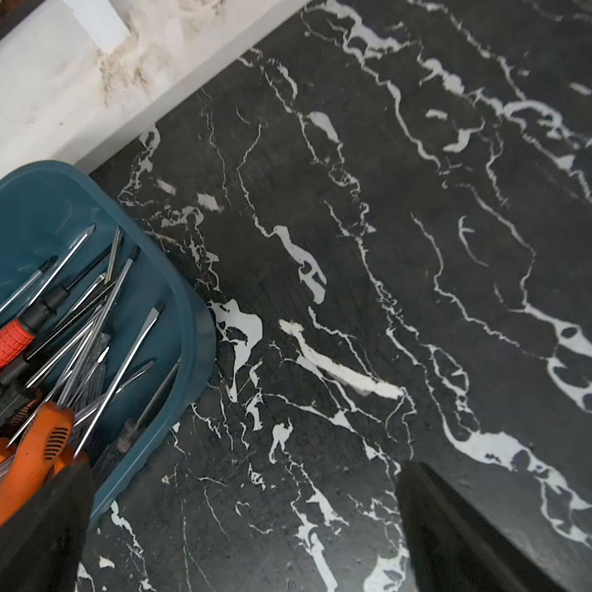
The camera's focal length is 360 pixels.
Query: how much the gripper must go left-right, up-down and front-back for touching the dark teal storage box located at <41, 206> (cm)?
Result: 13 to the left / 2 up / 16 forward
Query: In gripper-forward terms, how far away is the smooth orange handle located at <41, 447> from the tips (cm)? Leave out the unit.
Result: 7
Query: Do we move right or left to line up with the smooth orange handle located at <41, 447>?
Result: left
